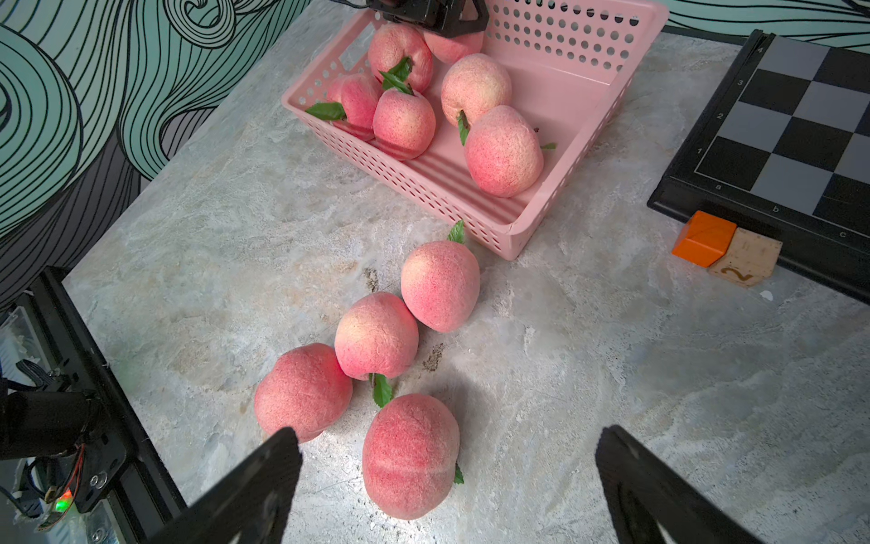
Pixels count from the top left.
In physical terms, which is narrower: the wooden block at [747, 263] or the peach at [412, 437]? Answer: wooden block
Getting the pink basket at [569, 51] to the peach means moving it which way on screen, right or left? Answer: left
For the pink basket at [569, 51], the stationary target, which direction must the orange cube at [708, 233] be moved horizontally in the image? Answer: left
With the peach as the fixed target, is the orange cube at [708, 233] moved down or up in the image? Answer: down
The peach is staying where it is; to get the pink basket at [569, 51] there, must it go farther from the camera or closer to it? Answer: closer
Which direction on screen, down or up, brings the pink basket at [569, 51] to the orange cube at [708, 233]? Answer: down
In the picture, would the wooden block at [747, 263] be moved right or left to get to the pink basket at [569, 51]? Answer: left
